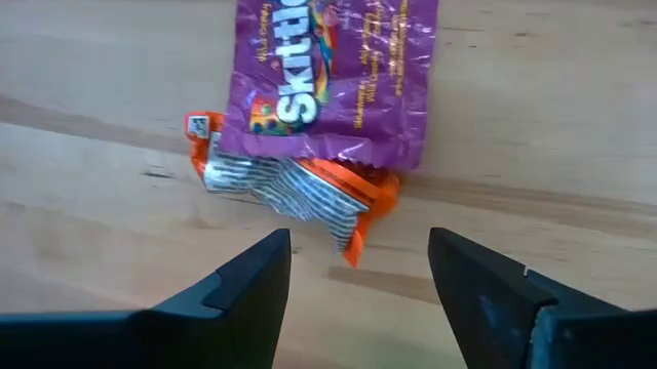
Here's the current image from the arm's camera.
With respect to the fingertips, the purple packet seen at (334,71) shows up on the left side of the frame.
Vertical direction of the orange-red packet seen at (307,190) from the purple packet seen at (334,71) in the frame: down
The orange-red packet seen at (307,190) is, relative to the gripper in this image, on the left.
